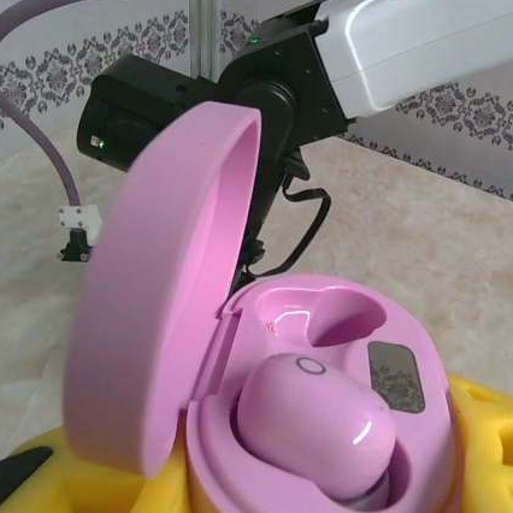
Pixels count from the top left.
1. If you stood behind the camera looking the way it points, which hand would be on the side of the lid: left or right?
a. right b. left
b
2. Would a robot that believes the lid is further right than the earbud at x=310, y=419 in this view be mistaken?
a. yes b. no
a
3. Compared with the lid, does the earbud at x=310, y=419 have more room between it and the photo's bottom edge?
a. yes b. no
b
